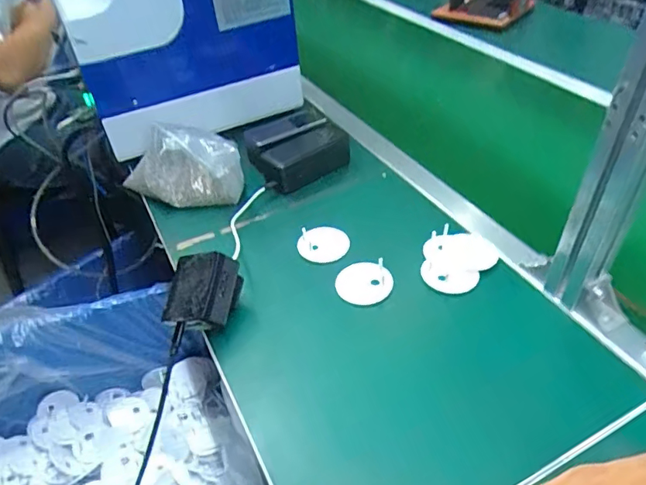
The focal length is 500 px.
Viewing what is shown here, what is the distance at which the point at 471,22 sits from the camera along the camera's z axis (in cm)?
122.8

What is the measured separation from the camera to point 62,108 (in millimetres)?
931

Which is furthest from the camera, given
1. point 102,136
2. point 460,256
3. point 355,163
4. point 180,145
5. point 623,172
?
point 102,136

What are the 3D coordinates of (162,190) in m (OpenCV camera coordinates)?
(-0.219, -0.071, 0.685)

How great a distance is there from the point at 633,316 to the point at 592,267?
7.4cm

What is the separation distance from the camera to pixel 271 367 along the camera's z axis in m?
0.523

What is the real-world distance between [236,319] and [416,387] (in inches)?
7.93

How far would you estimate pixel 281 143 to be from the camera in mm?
707

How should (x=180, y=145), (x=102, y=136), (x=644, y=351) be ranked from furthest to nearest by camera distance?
1. (x=102, y=136)
2. (x=180, y=145)
3. (x=644, y=351)

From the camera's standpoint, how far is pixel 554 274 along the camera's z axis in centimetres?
52.2

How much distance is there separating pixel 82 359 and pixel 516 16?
1.123 m

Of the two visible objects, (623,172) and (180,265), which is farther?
(180,265)

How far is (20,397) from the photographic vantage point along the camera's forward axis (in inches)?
32.03

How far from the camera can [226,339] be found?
0.524m

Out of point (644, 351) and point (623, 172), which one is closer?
point (623, 172)

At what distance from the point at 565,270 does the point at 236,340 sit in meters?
0.344

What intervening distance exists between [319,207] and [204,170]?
15.9 centimetres

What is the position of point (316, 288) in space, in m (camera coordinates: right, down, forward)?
(-0.007, 0.052, 0.565)

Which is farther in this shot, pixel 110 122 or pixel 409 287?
pixel 110 122

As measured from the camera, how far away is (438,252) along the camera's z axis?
58.9 cm

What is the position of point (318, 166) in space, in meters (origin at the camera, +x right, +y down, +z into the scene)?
(-0.006, -0.107, 0.709)

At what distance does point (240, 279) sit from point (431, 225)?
238mm

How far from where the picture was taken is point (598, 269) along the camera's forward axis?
1.623 ft
